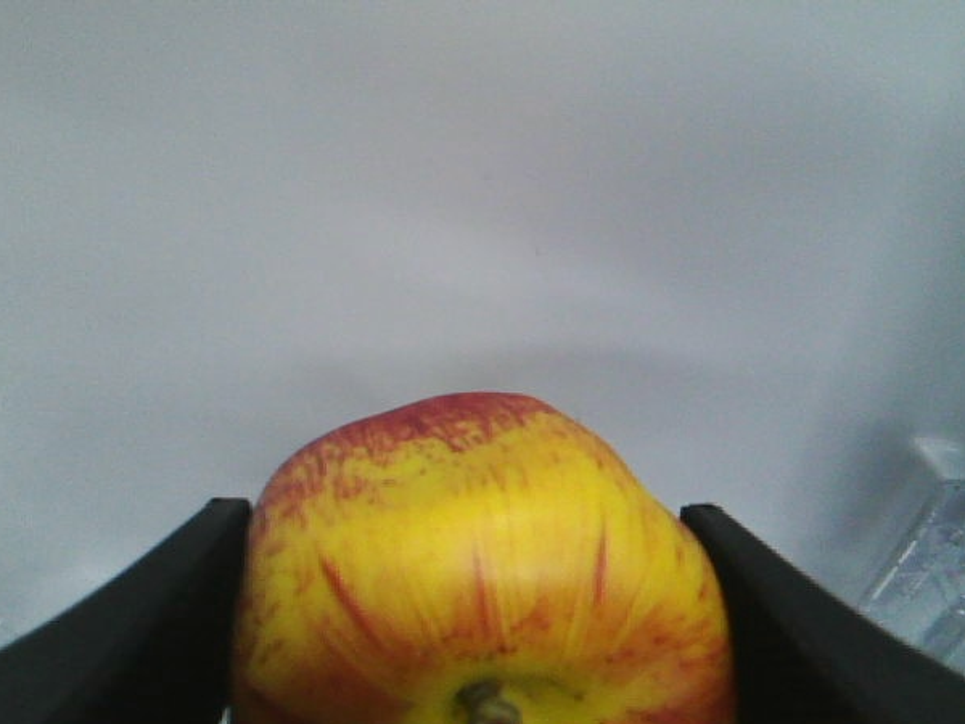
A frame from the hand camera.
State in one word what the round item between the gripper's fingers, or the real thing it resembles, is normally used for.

Eating

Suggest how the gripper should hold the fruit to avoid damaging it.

Gently, around its sides

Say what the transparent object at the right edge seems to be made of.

Clear plastic

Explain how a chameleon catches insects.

It shoots out its long, sticky tongue to grab them.

